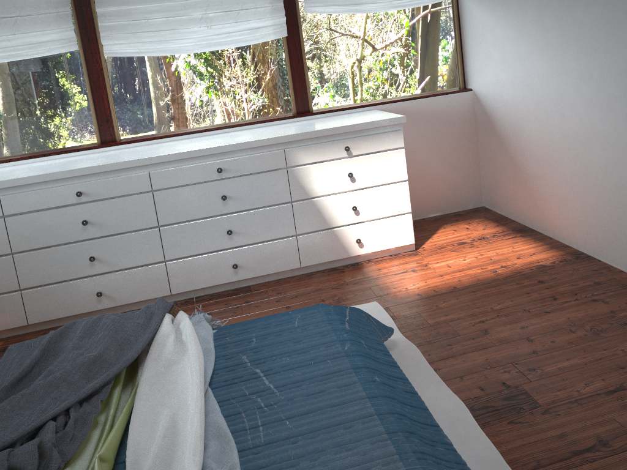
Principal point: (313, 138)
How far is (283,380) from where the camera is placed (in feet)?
5.65

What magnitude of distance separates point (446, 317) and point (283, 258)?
1.07 meters

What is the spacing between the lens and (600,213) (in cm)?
290

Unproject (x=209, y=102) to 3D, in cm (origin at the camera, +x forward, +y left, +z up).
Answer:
(374, 73, 25)

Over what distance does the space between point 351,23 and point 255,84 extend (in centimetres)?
83

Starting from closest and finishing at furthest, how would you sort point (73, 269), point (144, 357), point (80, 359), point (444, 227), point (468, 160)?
1. point (80, 359)
2. point (144, 357)
3. point (73, 269)
4. point (444, 227)
5. point (468, 160)

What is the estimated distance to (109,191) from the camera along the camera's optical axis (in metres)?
2.97

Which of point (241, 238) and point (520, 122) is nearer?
point (241, 238)

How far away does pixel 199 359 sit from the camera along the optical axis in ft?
5.63

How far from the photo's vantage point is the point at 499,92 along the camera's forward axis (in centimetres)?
368

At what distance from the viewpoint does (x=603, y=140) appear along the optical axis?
2791mm

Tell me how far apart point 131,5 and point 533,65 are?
2.57 metres

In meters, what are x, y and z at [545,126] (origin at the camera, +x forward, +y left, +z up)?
(3.24, -1.41, 0.07)

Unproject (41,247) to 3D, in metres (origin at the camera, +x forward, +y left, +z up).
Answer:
(2.93, 1.49, -0.60)

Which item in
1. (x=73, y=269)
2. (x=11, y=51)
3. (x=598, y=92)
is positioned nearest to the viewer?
(x=598, y=92)

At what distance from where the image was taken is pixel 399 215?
3376 mm

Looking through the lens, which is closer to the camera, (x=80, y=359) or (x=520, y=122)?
(x=80, y=359)

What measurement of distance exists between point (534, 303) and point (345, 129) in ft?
4.53

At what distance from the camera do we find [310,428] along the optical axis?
148 centimetres

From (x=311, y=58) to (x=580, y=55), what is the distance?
1760mm

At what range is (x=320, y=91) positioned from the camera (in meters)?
3.90

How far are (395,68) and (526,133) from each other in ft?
3.49
